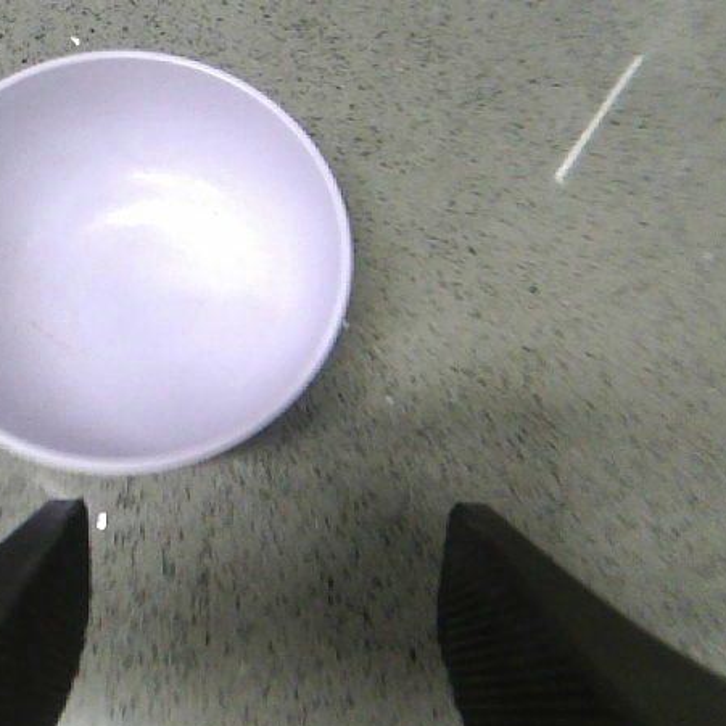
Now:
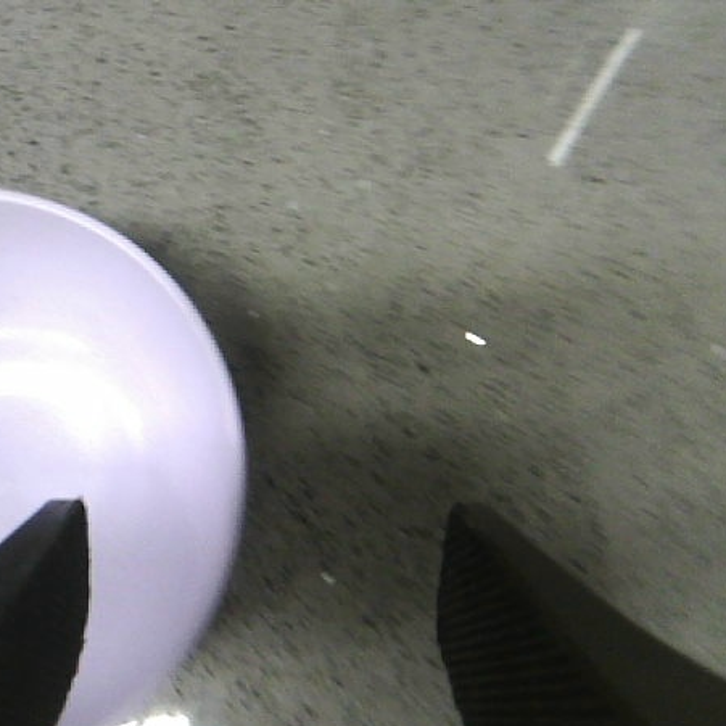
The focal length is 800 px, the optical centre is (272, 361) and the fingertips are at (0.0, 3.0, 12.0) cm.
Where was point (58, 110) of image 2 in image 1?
[188, 36]
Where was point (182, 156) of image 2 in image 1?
[286, 79]
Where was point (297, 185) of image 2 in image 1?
[377, 109]
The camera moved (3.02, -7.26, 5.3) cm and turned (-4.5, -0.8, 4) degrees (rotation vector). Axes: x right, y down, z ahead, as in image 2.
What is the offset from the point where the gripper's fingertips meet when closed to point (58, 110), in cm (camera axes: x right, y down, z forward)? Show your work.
Match in image 1: (188, 36)
Lens distortion: small
With the camera's turn undone = (188, 36) rotated by (4.5, 0.8, -4) degrees = (171, -33)
Shift in y = -33 - 110 = -143 px
Pixels from centre = -33 - 361 = -394 px
Depth = (focal length × move down - pixels from centre × move ahead) / shift = (800 × (-7.26) - (-394) × 5.3) / (-143) = (-5808 - (-2088.2)) / (-143) = -3719.8 / (-143) = 26.0 cm
Right of the camera = (x - centre x) × depth / focal length = (58 - 272) × 26.0 / 800 = -7.0 cm
Down from the camera = (y - centre y) × depth / focal length = (110 - 361) × 26.0 / 800 = -8.2 cm
From the fingertips = (right, down, depth) - fingertips = (-7.0, -8.2, 26.0) - (0.0, 3.0, 12.0) = (-7.0, -11.2, 14.0) cm
Would closing now pinch that exact spot? no
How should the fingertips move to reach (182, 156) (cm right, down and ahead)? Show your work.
Match in image 1: (286, 79)
Lens distortion: small
With the camera's turn undone = (286, 79) rotated by (4.5, 0.8, -4) degrees = (275, 5)
Shift in y = 5 - 156 = -151 px
Pixels from centre = 5 - 361 = -356 px
Depth = (focal length × move down - pixels from centre × move ahead) / shift = (800 × (-7.26) - (-356) × 5.3) / (-151) = (-5808 - (-1886.8)) / (-151) = -3921.2 / (-151) = 26.0 cm
Right of the camera = (x - centre x) × depth / focal length = (182 - 272) × 26.0 / 800 = -2.9 cm
Down from the camera = (y - centre y) × depth / focal length = (156 - 361) × 26.0 / 800 = -6.7 cm
From the fingertips = (right, down, depth) - fingertips = (-2.9, -6.7, 26.0) - (0.0, 3.0, 12.0) = (-2.9, -9.7, 14.0) cm
Would closing now pinch that exact spot? no
